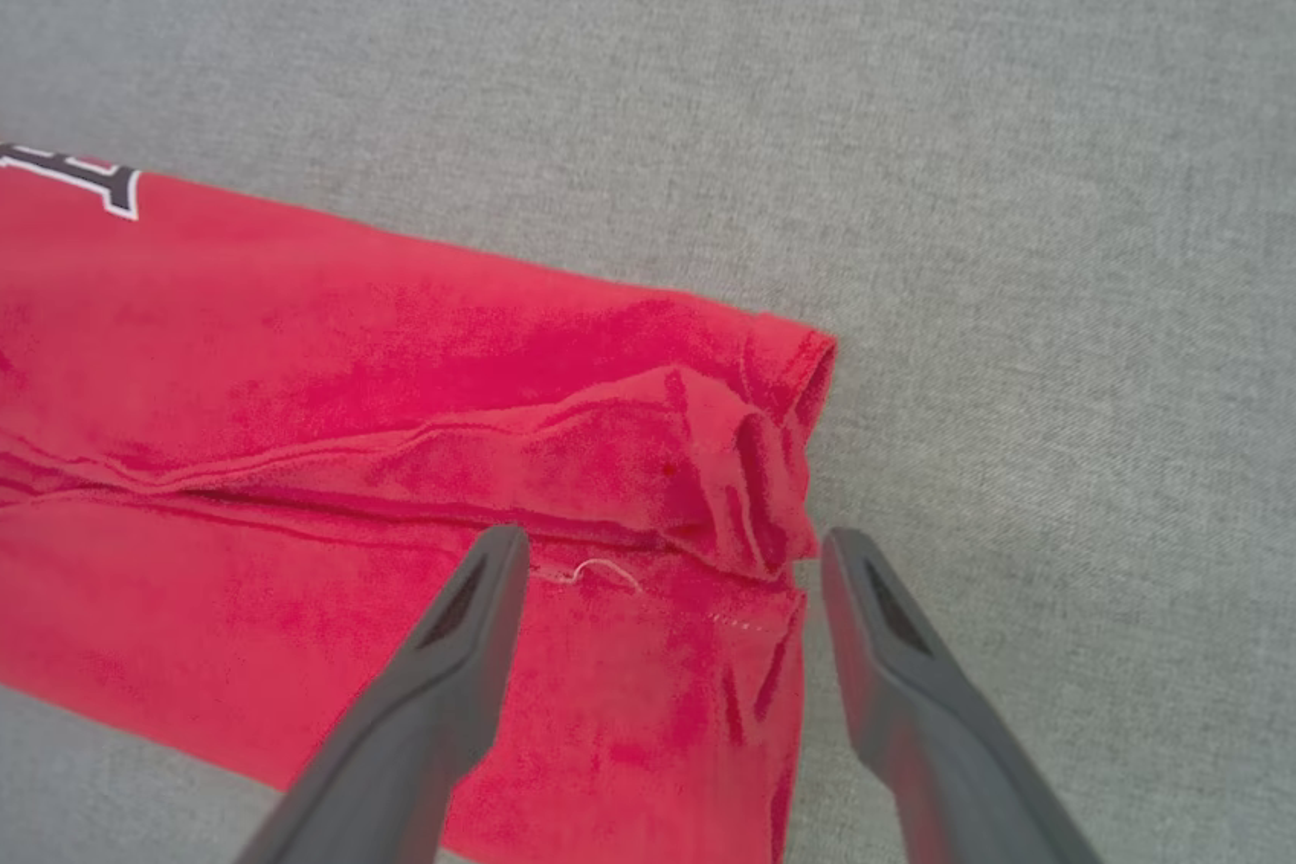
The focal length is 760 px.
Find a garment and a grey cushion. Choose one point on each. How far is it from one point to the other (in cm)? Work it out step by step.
Garment: at (226, 396), depth ≈ 20.8 cm
Grey cushion: at (1162, 139), depth ≈ 19.4 cm
Offset across the image ≈ 25.9 cm
Depth offset = 20.8 - 19.4 = 1.4 cm
Total distance = √(offset across the image² + depth offset²) = √(25.9² + 1.4²) = 25.9 cm
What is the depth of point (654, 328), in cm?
18.1
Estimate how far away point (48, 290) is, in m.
0.222
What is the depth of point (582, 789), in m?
0.174
